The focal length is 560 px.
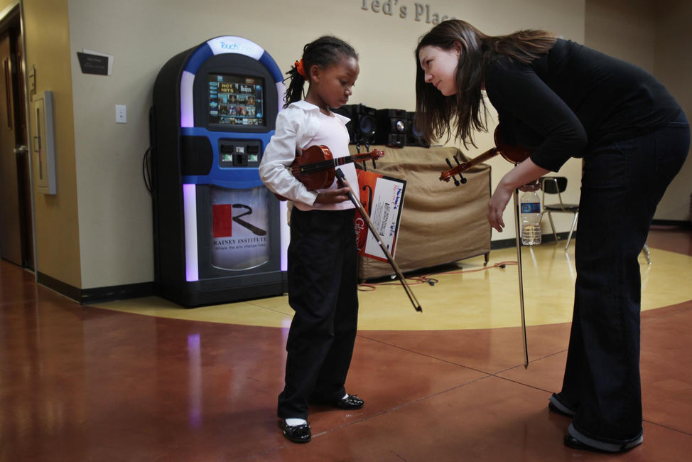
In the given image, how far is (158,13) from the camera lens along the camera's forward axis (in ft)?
12.8

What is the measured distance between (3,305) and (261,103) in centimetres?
216

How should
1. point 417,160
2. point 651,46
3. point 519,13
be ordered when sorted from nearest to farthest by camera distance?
1. point 417,160
2. point 519,13
3. point 651,46

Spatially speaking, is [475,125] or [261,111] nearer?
[475,125]

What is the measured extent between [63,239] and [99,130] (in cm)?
84

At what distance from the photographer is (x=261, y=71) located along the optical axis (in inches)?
149

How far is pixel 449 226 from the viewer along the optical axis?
477cm

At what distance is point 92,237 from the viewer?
3772 mm

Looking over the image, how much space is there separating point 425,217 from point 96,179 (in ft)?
8.15

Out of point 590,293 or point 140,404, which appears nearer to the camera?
point 590,293

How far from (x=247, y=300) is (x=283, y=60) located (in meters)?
1.97

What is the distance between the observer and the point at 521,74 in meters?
1.49

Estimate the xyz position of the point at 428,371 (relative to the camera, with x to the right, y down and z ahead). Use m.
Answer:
(0.35, 0.59, 2.34)

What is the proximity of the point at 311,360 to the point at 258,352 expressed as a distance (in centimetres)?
93

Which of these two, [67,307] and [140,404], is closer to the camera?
[140,404]

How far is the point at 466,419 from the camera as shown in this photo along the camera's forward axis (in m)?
1.87

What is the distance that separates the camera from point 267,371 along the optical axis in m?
2.38

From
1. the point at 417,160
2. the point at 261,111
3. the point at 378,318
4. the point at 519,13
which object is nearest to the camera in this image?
the point at 378,318

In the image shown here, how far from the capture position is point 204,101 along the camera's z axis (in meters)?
3.58

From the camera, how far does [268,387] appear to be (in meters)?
2.20

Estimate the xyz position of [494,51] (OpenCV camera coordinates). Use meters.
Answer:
(0.42, -0.50, 1.55)

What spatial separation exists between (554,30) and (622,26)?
2729 mm

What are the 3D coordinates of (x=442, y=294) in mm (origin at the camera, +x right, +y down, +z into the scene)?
(679, 448, 3911)
